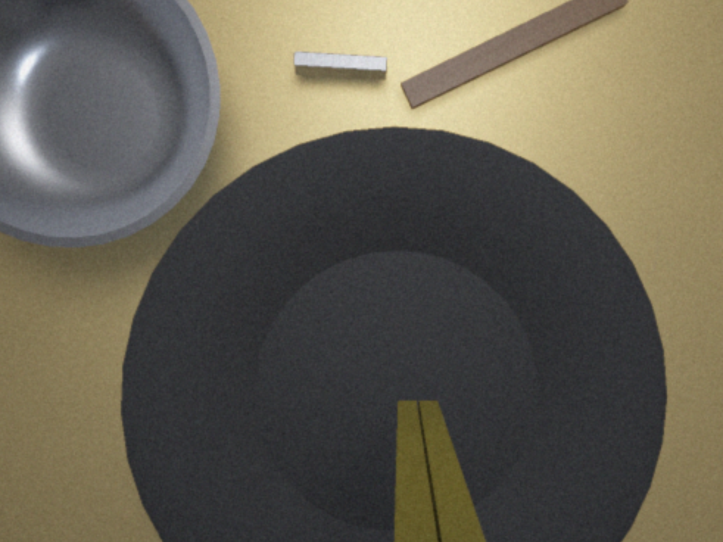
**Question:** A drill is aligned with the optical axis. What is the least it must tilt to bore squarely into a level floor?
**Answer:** Around 2 degrees.

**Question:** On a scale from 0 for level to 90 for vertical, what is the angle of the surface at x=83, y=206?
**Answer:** Around 41 degrees.

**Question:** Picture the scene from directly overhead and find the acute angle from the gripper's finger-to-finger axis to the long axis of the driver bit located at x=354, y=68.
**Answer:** Around 3 degrees.

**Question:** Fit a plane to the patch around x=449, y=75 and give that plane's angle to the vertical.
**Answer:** Around 90 degrees.

